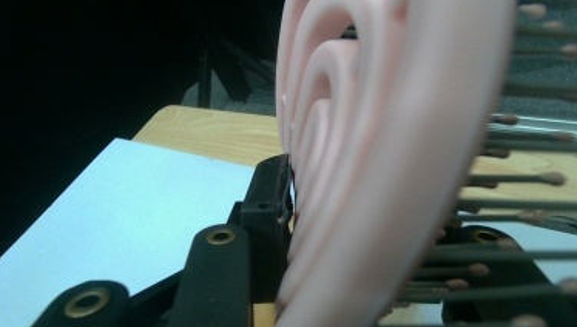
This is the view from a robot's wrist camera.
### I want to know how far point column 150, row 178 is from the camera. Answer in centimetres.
41.9 cm or so.

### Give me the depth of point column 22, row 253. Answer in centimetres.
About 40.4 cm from the camera.

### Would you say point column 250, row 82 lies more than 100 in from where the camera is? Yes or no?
no

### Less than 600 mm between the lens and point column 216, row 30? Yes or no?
no

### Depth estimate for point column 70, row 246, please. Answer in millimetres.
I'd estimate 387 mm.

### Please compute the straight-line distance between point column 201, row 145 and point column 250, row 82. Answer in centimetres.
Estimated: 120.4 cm.

